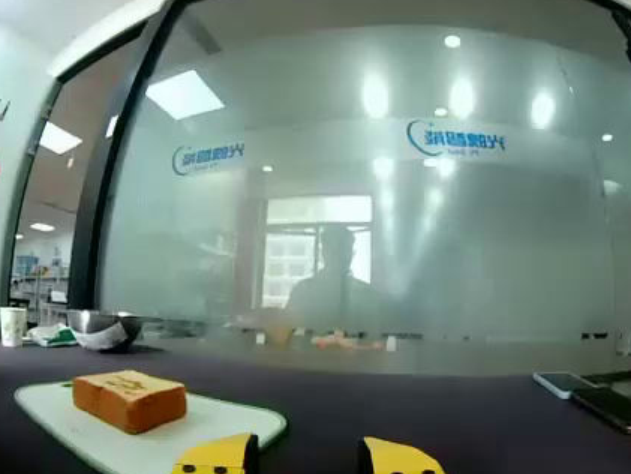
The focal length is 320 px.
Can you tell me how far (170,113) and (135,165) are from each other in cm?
19.3

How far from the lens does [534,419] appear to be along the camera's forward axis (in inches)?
9.38

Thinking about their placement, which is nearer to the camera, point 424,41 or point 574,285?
point 574,285

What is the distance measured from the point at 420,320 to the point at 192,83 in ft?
3.08

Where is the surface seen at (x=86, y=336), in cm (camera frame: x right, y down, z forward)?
(-48.6, 19.2, 51.6)

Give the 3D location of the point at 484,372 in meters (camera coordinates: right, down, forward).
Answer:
(0.374, 0.280, 0.572)

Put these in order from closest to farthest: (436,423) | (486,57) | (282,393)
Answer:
(436,423) → (282,393) → (486,57)

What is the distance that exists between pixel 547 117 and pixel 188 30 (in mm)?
1230

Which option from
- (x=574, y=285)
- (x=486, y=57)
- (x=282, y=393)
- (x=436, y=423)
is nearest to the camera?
(x=436, y=423)

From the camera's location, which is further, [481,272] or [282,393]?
[481,272]

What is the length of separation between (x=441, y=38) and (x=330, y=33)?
333 mm

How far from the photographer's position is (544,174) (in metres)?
0.64

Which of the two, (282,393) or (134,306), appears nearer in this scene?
(282,393)

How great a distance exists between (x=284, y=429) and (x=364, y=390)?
196 mm

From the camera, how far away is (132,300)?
0.75m

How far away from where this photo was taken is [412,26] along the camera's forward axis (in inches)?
31.39

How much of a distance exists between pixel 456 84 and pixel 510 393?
29.32 inches

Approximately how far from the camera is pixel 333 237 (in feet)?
2.27

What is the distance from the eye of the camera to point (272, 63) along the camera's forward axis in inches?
32.91

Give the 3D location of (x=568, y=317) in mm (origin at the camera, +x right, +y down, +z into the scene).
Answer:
(606, 161, 559)

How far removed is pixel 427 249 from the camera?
653mm

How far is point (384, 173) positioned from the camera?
2.311 feet

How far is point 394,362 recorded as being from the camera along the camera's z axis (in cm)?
61.4
